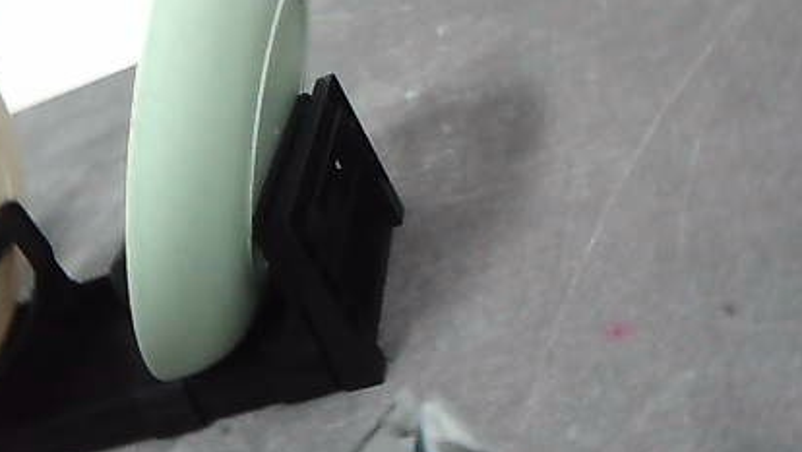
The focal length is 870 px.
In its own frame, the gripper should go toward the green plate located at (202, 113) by 6.2 centimeters to the left and 2.0 centimeters up.
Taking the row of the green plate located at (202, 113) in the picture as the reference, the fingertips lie below it.
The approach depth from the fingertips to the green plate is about 13.3 centimeters.
